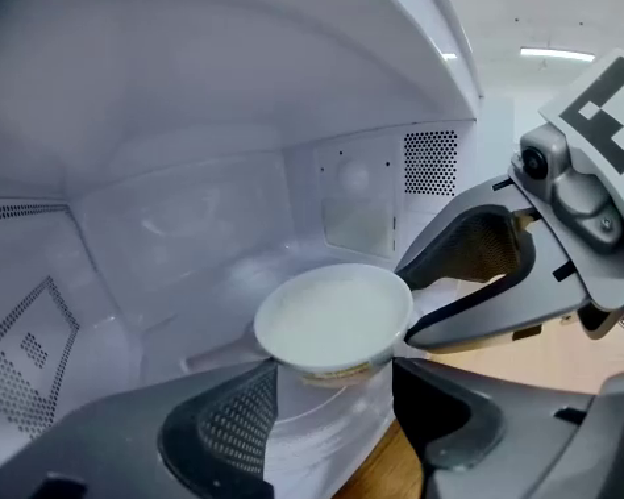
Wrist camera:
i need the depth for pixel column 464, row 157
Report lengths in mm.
129
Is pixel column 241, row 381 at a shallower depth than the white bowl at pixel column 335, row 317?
yes
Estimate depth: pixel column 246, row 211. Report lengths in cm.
29.6
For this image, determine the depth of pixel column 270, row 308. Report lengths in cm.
11.2
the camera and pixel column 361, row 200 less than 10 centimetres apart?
no
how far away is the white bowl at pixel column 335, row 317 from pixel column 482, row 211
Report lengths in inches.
4.4
